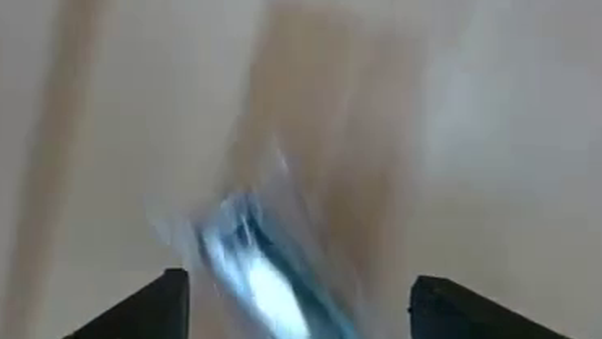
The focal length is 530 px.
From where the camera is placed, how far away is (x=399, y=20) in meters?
0.118

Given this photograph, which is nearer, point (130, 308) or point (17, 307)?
point (130, 308)

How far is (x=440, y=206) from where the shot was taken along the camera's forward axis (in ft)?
0.409

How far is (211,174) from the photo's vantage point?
0.117 meters

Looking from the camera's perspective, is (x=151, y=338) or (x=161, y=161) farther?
(x=161, y=161)

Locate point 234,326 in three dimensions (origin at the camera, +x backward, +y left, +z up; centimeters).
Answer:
(-12.3, 1.6, -3.8)

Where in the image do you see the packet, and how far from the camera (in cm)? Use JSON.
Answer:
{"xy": [296, 325], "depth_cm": 12.5}

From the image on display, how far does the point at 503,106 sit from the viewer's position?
0.404 feet

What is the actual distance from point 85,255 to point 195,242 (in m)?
0.026

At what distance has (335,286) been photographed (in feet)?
0.408

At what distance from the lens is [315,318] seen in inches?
4.91

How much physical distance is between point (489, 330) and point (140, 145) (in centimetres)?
7.8

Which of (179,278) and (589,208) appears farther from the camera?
(589,208)

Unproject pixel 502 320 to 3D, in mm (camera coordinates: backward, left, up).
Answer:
(-83, -31, -23)

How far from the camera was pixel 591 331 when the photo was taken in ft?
0.439

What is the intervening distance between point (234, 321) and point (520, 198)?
72mm

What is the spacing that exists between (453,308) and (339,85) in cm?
5.4

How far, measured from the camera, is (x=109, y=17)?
0.362 ft
